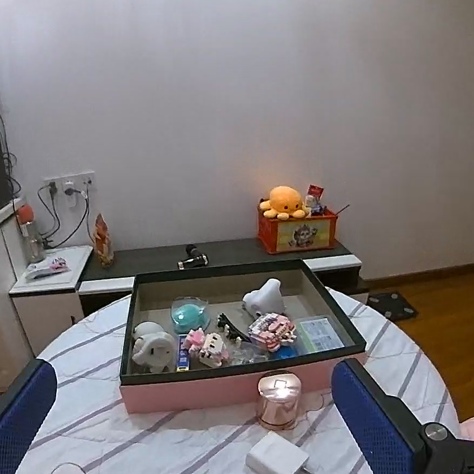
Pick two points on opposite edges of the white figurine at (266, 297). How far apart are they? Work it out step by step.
True size ≈ 5.9 cm
Edge pixels: (242, 302), (282, 295)
Size in pixels = √((282 - 242)² + (302 - 295)²) = 41 px
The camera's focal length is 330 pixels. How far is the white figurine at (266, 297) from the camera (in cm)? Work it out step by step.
Distance = focal length × true size / size in pixels = 330 × 5.9 / 41 = 47.5 cm
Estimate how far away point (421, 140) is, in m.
1.46
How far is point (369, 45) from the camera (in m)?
1.23
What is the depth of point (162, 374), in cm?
33.3
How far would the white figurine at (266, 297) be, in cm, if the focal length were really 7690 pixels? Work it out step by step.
Distance = focal length × true size / size in pixels = 7690 × 5.9 / 41 = 1106.6 cm
